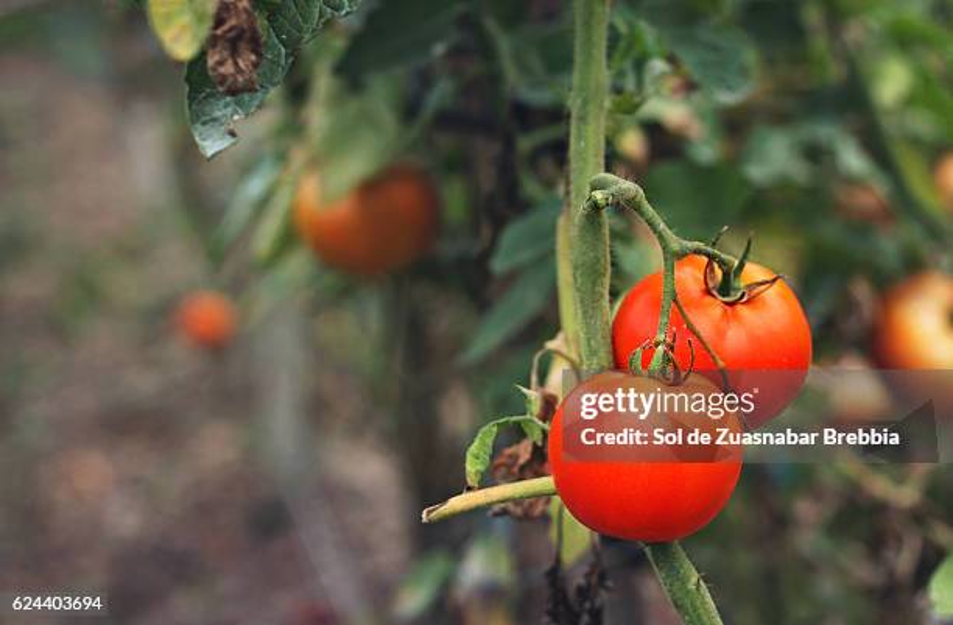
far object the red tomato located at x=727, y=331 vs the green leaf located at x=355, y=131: The green leaf.
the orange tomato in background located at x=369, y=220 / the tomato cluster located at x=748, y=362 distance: 444 millimetres.
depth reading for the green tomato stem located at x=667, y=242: 541 millimetres.
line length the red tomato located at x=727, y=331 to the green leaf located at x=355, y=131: 417 millimetres.
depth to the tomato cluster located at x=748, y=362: 554 millimetres.
